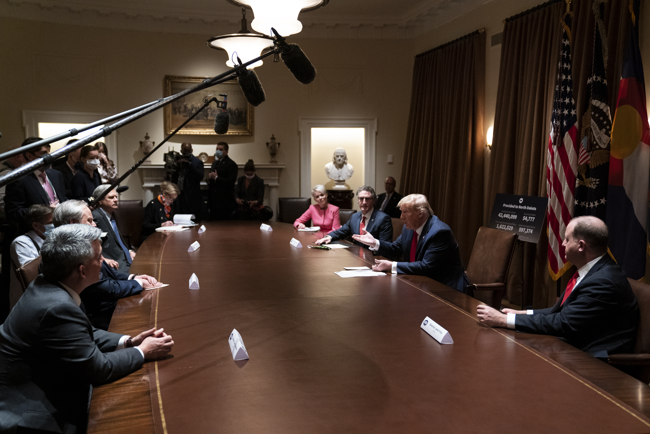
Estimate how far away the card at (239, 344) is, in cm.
283.4
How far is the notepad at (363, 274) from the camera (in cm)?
458.6
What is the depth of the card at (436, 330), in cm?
291.9
